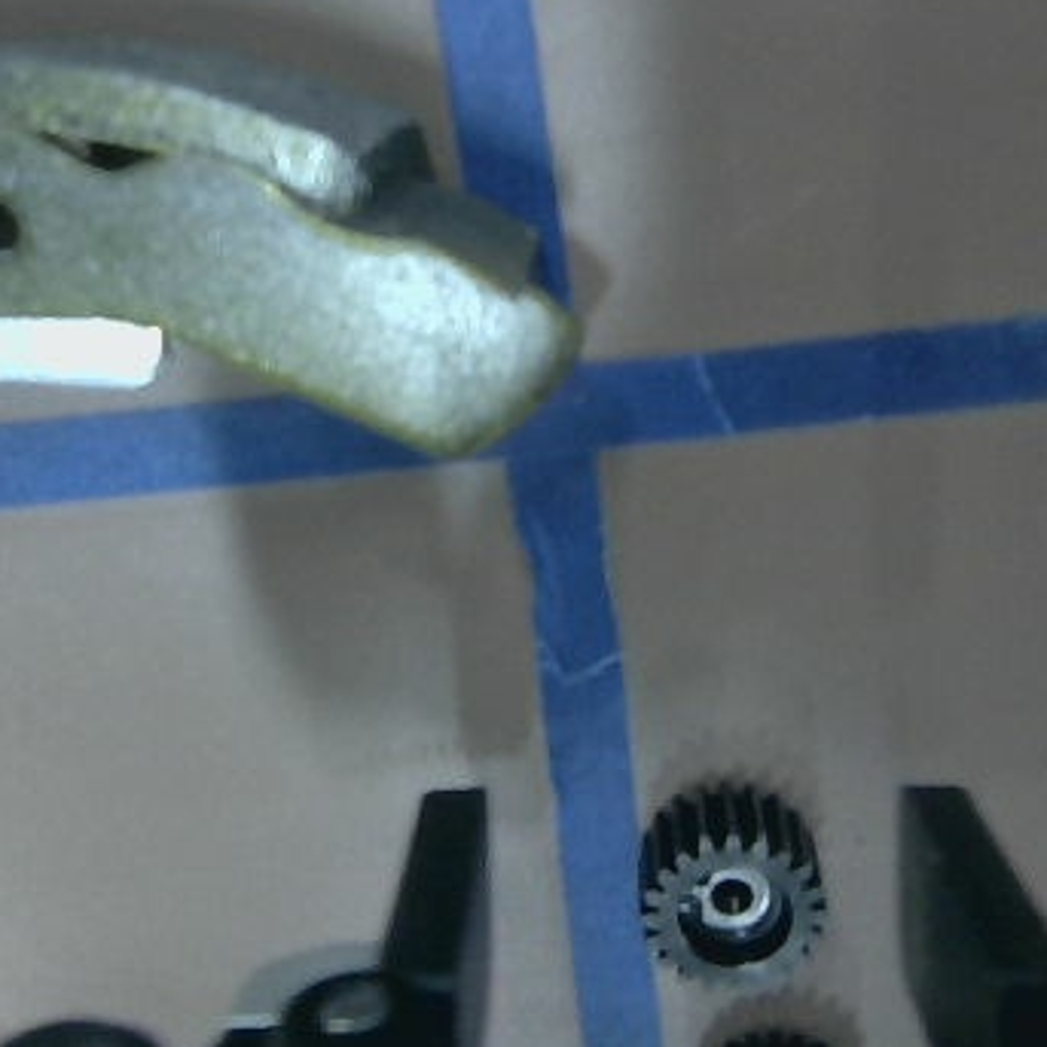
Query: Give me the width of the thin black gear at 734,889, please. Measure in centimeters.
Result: 2.1 centimeters
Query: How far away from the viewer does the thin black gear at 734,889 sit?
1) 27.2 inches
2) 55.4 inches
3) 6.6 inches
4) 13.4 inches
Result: 3
